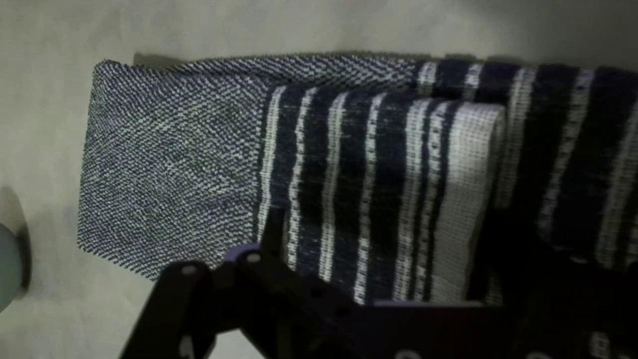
Work out how far the spot at pixel <347, 121> is from the camera's viewpoint. Use a full sentence. Answer: The photo places the spot at pixel <347, 121> at a depth of 173 mm.
Depth check: is the spot at pixel <561, 65> in front of the spot at pixel <292, 154> from the camera's point of view? Answer: Yes.
In terms of depth, which comes first from the camera: the spot at pixel <394, 46> or the spot at pixel <179, 288>? Use a full sentence. Answer: Looking at the spot at pixel <394, 46> and the spot at pixel <179, 288>, what sits nearer the lens is the spot at pixel <179, 288>.
